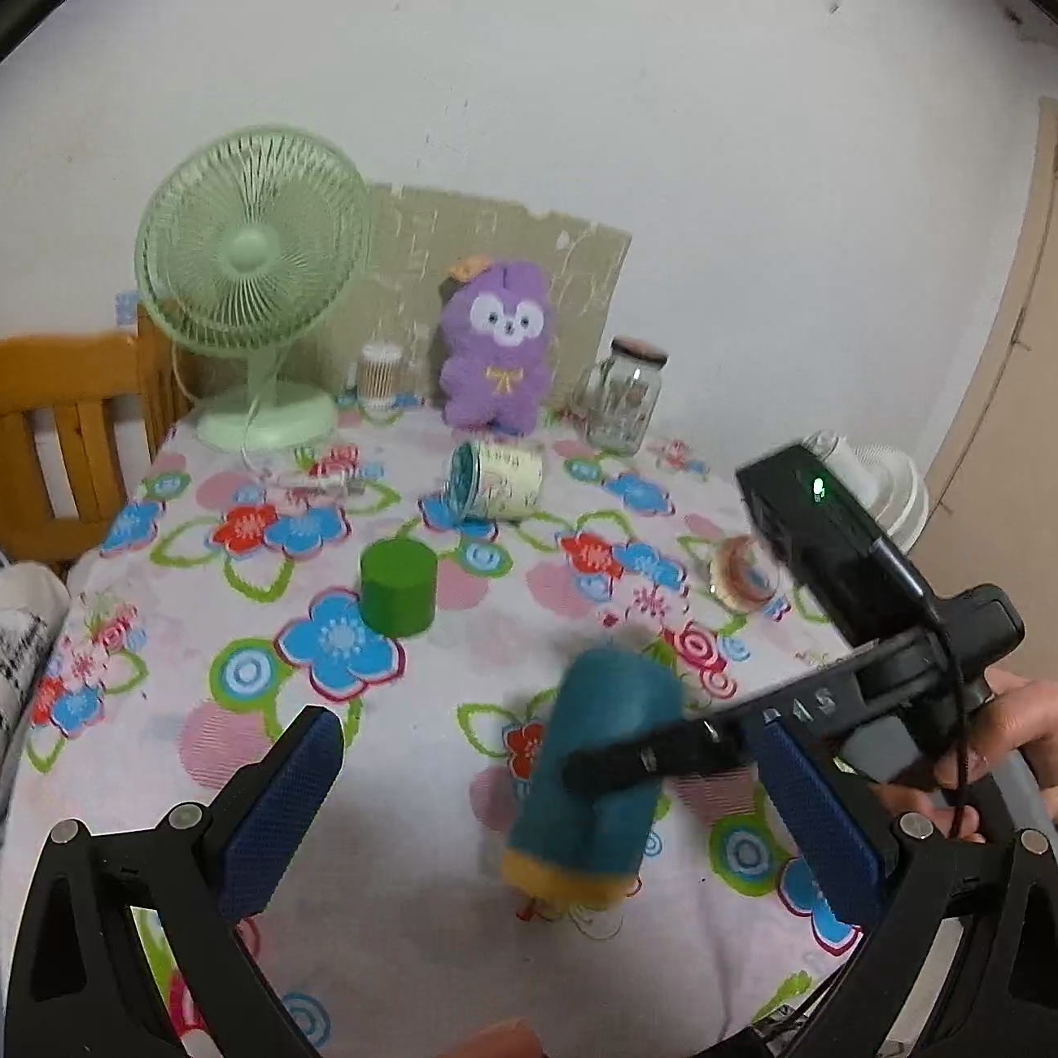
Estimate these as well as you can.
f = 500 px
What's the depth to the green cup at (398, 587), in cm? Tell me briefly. The camera sees the green cup at (398, 587) at a depth of 28.7 cm.
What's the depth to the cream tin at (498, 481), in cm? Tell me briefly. The camera sees the cream tin at (498, 481) at a depth of 40.2 cm.
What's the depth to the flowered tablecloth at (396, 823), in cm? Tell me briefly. The camera sees the flowered tablecloth at (396, 823) at a depth of 21.8 cm.
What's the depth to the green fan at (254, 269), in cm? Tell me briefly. The camera sees the green fan at (254, 269) at a depth of 30.1 cm.
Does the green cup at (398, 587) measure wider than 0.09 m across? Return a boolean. false
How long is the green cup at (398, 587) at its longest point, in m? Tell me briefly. Along its longest axis, the green cup at (398, 587) measures 0.067 m.
